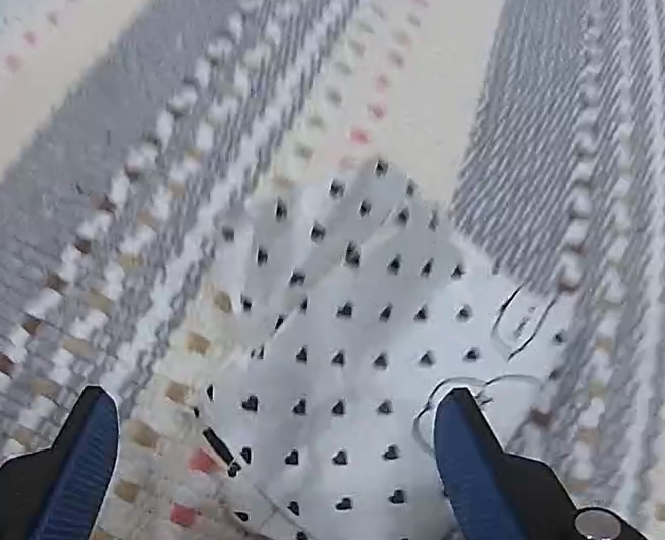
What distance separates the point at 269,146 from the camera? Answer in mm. Roughly 176 millimetres.
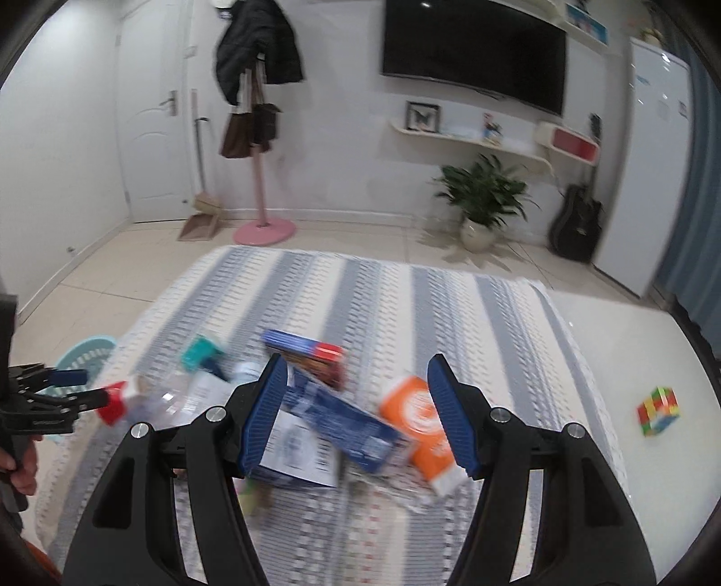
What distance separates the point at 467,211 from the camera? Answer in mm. Roughly 1365 millimetres.
